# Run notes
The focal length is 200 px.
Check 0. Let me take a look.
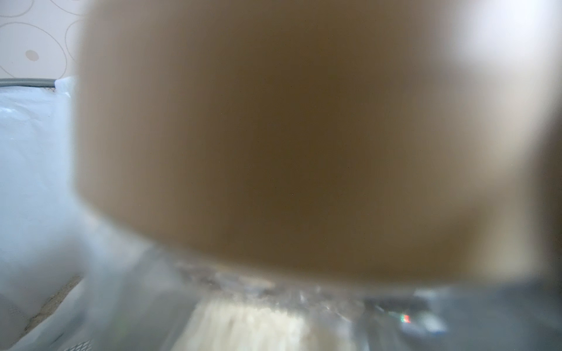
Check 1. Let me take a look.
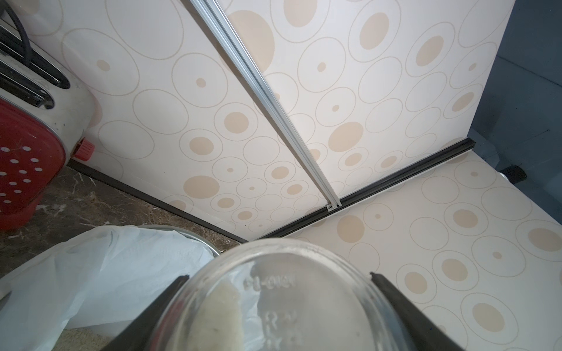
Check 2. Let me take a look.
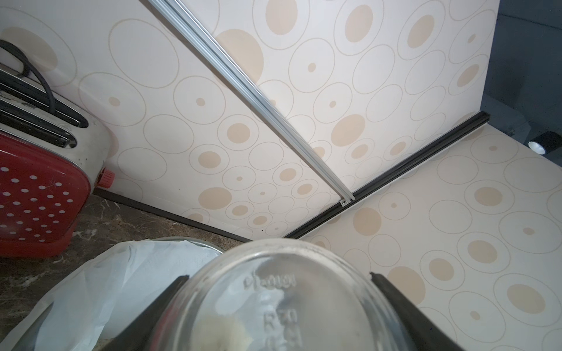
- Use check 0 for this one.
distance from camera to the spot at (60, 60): 43.9 centimetres.
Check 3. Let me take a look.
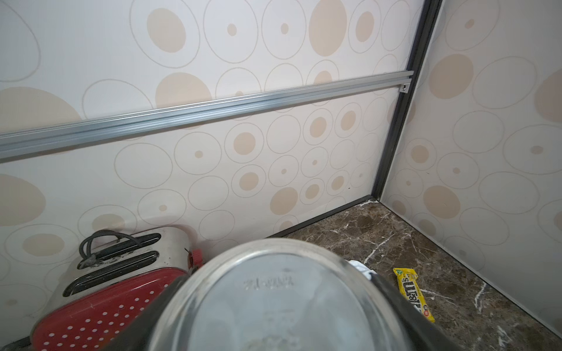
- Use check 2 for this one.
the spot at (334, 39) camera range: 40.3 centimetres.
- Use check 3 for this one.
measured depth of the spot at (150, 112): 36.4 centimetres.
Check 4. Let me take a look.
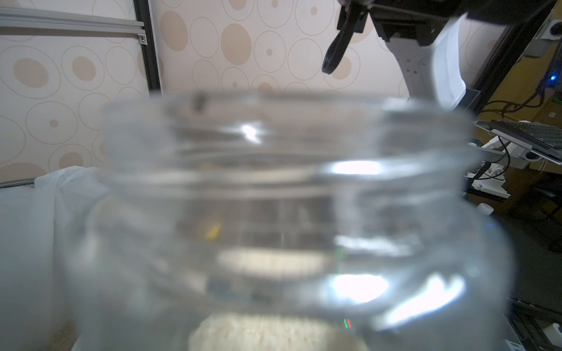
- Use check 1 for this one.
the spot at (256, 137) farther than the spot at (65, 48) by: 20.7 centimetres.
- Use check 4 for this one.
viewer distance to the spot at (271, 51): 61.3 centimetres.
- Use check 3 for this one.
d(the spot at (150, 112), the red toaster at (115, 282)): 29.7 centimetres.
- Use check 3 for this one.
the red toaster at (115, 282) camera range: 35.2 centimetres.
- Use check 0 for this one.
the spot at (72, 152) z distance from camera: 22.7 centimetres.
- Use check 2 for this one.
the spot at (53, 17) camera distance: 28.6 centimetres.
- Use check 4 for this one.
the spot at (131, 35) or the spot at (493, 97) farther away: The spot at (131, 35).
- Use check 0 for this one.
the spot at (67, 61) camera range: 44.9 centimetres.
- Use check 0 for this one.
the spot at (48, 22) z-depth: 40.3 centimetres.
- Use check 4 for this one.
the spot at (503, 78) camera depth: 49.2 centimetres.
